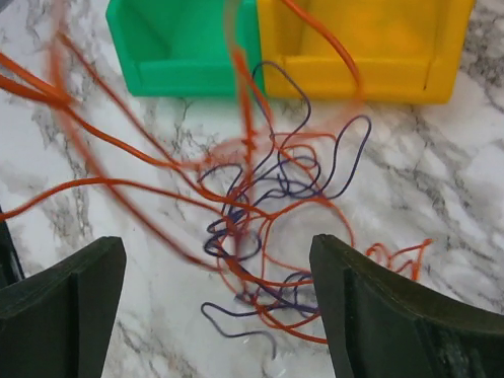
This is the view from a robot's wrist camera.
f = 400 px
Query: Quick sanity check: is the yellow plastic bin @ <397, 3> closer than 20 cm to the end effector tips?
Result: nope
